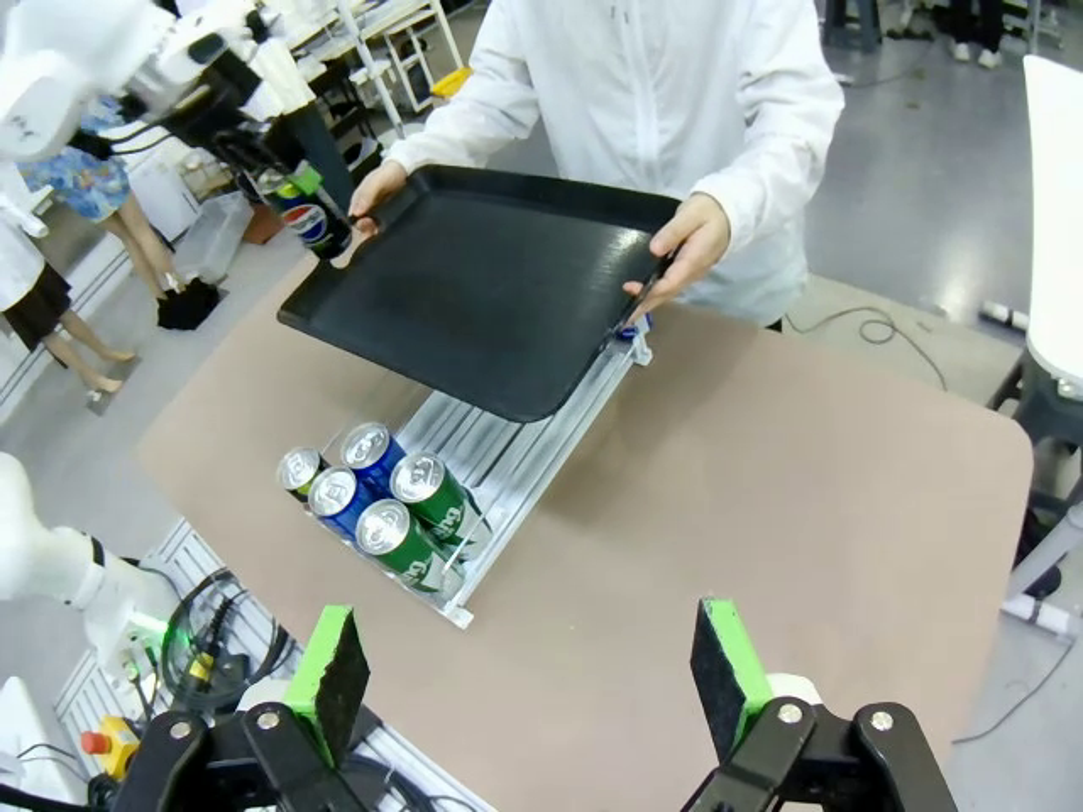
**If the can at (393, 537) were tagged 'large' and the tray at (483, 295) tagged 'small', would the tags be wrong?**
Yes.

**Which should you avoid if you want the larger object, the can at (393, 537) or the tray at (483, 295)?**
The can.

